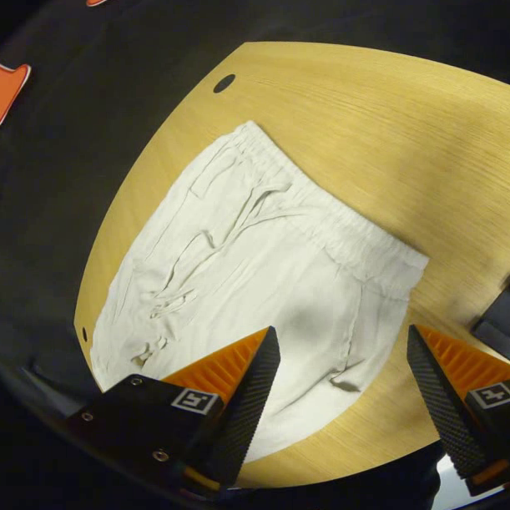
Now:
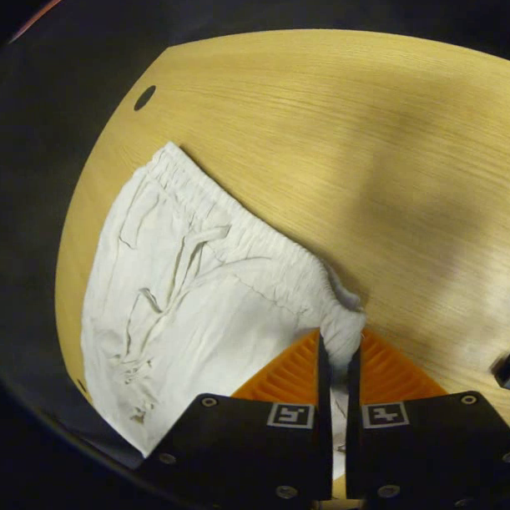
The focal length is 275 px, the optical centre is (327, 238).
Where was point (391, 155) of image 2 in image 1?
[416, 151]
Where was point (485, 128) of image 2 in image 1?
[488, 139]
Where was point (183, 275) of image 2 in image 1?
[245, 217]
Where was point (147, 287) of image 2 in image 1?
[206, 229]
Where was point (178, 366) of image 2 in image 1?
[211, 298]
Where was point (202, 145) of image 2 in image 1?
[275, 127]
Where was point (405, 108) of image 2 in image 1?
[432, 119]
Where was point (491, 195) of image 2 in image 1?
[482, 186]
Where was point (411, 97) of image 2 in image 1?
[438, 112]
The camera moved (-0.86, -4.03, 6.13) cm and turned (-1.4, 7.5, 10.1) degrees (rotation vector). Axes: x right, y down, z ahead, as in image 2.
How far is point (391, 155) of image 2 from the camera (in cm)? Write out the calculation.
Same point in image 1: (416, 151)
Lens distortion: too large to triangulate
Depth by eye ≈ 15.8 cm
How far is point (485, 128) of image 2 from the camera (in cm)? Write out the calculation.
Same point in image 1: (488, 139)
Lens distortion: too large to triangulate
Depth by eye ≈ 13.8 cm
